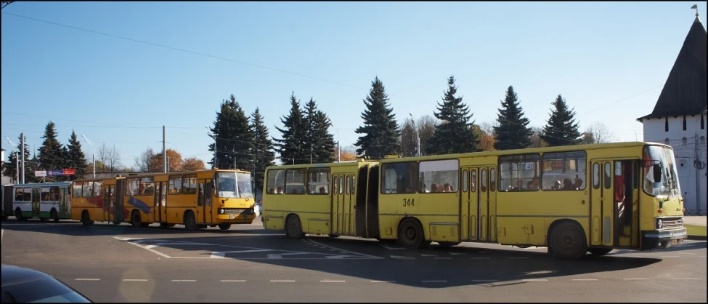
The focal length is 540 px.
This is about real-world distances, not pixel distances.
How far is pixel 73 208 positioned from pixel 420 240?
29075mm

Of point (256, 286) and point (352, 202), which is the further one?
point (352, 202)

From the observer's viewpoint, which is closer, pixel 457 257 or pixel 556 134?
pixel 457 257

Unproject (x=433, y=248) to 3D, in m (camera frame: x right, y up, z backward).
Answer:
(2.72, -3.27, -18.33)

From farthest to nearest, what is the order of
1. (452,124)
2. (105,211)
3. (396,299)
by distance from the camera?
(452,124)
(105,211)
(396,299)

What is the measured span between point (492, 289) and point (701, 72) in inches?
226

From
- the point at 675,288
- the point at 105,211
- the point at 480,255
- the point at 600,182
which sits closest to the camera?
the point at 675,288

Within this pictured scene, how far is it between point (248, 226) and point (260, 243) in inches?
471

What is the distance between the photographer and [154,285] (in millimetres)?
10703

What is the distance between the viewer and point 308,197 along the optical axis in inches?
863

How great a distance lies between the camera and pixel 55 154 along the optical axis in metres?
73.1

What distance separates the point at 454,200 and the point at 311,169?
23.8ft

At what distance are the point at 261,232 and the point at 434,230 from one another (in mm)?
12311

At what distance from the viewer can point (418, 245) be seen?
17.8 m

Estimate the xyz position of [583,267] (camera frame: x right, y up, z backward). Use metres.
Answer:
(5.51, -2.77, -12.95)

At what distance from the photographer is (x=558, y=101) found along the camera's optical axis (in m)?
51.3

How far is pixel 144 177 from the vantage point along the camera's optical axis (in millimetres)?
31422

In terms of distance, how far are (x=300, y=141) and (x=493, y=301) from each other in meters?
36.1

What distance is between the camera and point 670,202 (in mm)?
13180

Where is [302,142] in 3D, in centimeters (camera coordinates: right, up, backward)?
(-419, 80, -4384)

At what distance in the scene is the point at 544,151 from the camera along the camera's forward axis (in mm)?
15023

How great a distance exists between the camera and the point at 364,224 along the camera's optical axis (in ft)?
64.8

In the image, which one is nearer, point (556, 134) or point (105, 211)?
point (105, 211)
